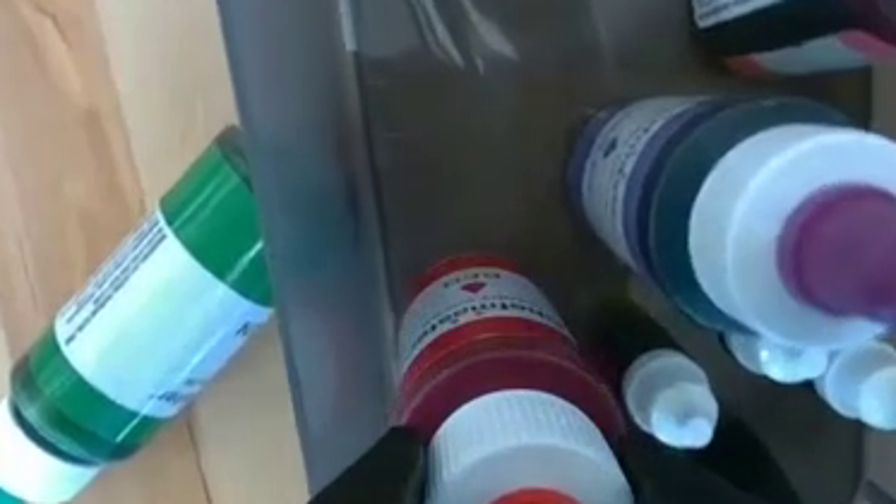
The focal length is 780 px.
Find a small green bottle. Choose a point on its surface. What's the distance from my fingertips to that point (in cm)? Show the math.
Where the fingertips would meet: at (521, 465), depth: about 11.0 cm
Small green bottle: at (145, 334), depth: about 16.5 cm
Ahead = object depth - fingertip depth = 16.5 - 11.0 = 5.5 cm
Right of the fingertips: about -7.5 cm
Down from the fingertips: about -1.8 cm
Distance = sqrt(ahead^2 + right^2 + down^2) = sqrt(5.5^2 + (-7.5)^2 + (-1.8)^2) = 9.5 cm
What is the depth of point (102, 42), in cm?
17.9
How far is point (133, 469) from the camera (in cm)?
20.9
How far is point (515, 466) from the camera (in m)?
0.090
